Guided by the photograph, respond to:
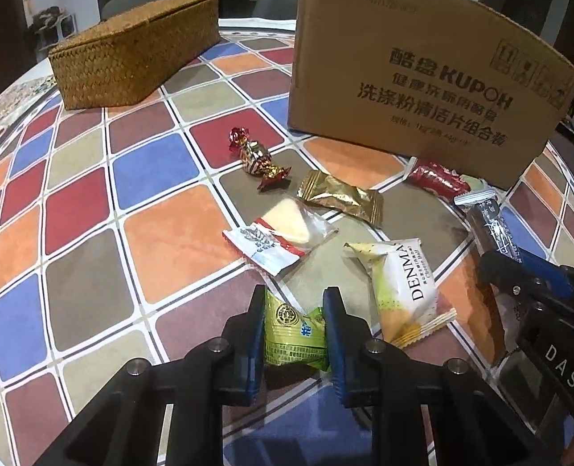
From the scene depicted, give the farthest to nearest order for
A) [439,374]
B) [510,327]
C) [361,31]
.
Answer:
[361,31]
[510,327]
[439,374]

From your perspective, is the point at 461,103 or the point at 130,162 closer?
the point at 461,103

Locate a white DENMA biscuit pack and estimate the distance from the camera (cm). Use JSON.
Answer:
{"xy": [406, 287], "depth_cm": 12.2}

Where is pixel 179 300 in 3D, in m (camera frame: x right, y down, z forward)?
(-0.059, 0.037, 0.140)

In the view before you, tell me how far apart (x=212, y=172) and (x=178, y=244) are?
0.064 m

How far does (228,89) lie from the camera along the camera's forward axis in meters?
0.268

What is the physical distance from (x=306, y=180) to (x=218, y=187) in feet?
0.201

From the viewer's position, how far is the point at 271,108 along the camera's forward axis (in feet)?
0.811

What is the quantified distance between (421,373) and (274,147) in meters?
0.191

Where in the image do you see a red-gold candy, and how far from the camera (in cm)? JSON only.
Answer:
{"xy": [257, 157], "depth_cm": 18.1}

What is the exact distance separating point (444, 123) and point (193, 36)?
34.6cm

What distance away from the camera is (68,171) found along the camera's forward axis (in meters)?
0.192

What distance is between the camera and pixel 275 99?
0.259 meters

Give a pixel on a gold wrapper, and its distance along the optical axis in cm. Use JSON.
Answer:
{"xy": [341, 198], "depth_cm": 17.2}

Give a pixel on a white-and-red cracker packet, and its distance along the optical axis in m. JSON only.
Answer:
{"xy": [281, 234], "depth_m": 0.156}

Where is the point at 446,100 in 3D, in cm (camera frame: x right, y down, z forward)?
(11.6, -9.6, 15.8)

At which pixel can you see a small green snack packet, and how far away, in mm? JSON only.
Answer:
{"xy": [293, 333], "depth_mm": 99}

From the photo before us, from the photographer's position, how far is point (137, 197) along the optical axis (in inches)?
7.03

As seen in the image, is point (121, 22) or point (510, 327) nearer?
point (510, 327)

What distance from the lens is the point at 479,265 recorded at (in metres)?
0.134

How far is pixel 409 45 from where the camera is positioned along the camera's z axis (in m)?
0.134

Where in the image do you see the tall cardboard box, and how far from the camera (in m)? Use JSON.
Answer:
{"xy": [424, 100], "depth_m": 0.165}

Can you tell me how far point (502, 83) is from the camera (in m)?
0.127
